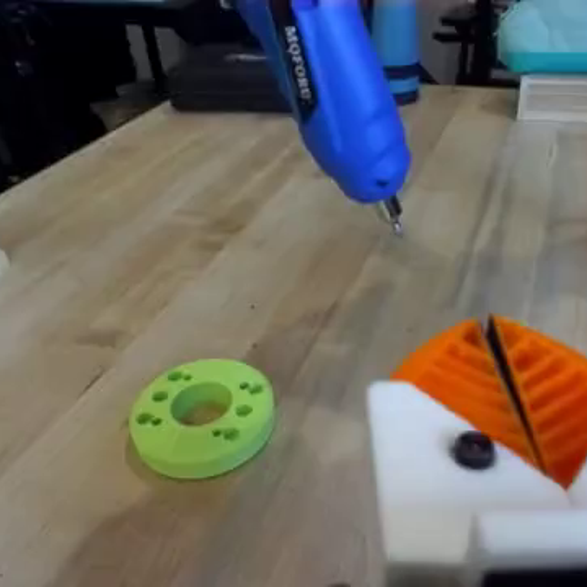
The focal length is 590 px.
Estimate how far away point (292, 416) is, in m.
0.384
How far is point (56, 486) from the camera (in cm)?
34.9
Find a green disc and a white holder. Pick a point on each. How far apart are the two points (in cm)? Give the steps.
Green disc: pixel (204, 408), depth ≈ 38.5 cm
White holder: pixel (558, 98), depth ≈ 78.2 cm
Gap across the image ≈ 50.0 cm
Depth gap = 78.2 - 38.5 = 39.7 cm
Straight-line distance = sqrt(gap across the image^2 + depth gap^2) = sqrt(50.0^2 + 39.7^2) = 63.8 cm
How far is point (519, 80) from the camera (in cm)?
79.4
